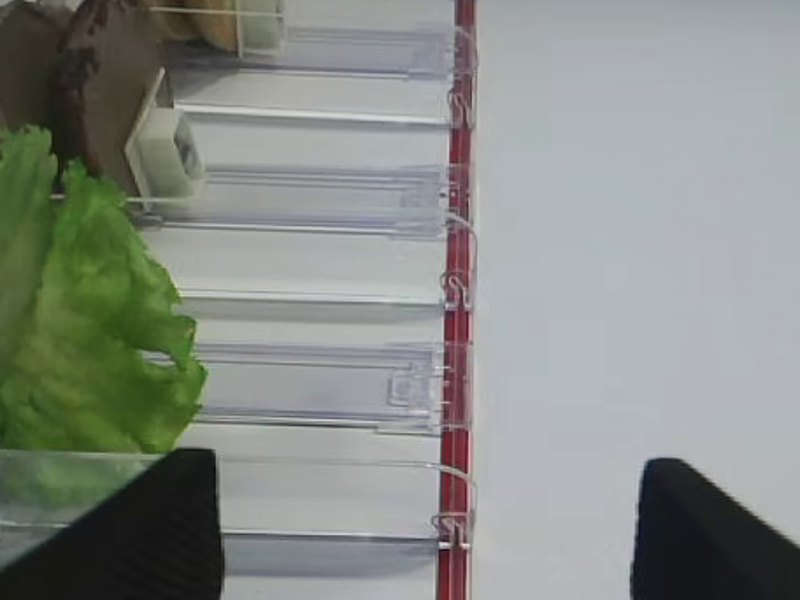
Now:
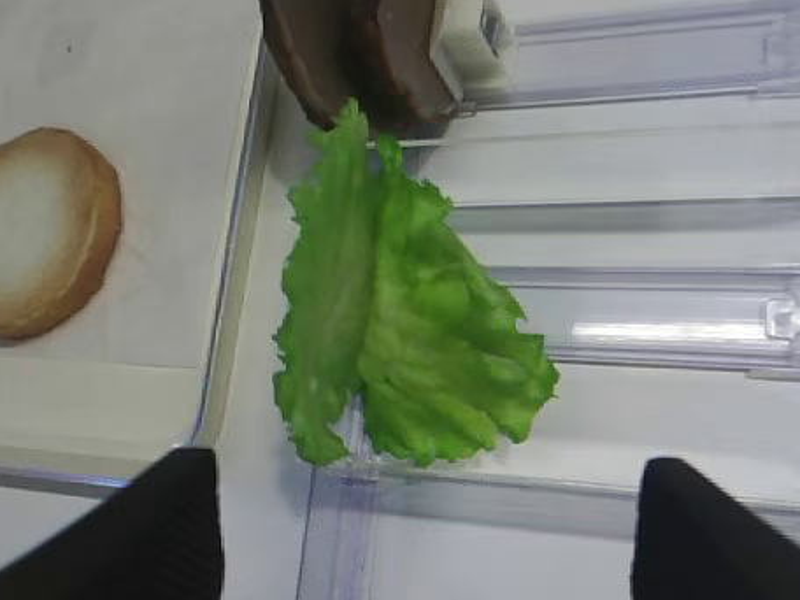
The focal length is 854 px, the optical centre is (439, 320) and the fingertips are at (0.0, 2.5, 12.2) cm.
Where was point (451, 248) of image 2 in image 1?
[120, 233]
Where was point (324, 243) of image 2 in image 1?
out of view
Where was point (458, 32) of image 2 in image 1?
[154, 139]
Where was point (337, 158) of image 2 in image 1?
[21, 166]
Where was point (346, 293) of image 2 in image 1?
[4, 306]
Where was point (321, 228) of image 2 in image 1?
out of view
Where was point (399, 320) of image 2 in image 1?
[55, 324]
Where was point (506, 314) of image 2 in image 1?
[163, 300]
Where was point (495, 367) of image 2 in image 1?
[146, 363]
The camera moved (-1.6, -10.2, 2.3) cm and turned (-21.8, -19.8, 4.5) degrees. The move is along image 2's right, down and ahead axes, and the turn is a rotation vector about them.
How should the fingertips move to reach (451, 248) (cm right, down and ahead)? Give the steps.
Same point in image 1: (120, 233)
Lens distortion: small
With the camera's turn undone = (120, 233) rotated by (21.8, 19.8, -4.5) degrees = (395, -94)
Shift in y = -94 - 248 = -342 px
Pixels from centre = -94 - 320 = -414 px
Depth = (focal length * move down - pixels from centre * move ahead) / shift = (854 * (-10.2) - (-414) * 2.3) / (-342) = (-8710.8 - (-952.2)) / (-342) = -7758.6 / (-342) = 22.7 cm
Right of the camera = (x - centre x) * depth / focal length = (451 - 439) * 22.7 / 854 = 0.3 cm
Down from the camera = (y - centre y) * depth / focal length = (248 - 320) * 22.7 / 854 = -1.9 cm
Offset = (right, down, depth) - fingertips = (0.3, -1.9, 22.7) - (0.0, 2.5, 12.2) = (0.3, -4.4, 10.5) cm
Between the fingers? no
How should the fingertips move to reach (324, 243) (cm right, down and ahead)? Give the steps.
Same point in image 1: out of view, so can't triangulate
Estimated depth ~ 23.7 cm
Right of the camera = (x - centre x) * depth / focal length = (324 - 439) * 23.7 / 854 = -3.2 cm
Down from the camera = (y - centre y) * depth / focal length = (243 - 320) * 23.7 / 854 = -2.1 cm
Offset = (right, down, depth) - fingertips = (-3.2, -2.1, 23.7) - (0.0, 2.5, 12.2) = (-3.2, -4.6, 11.5) cm
Between the fingers? no
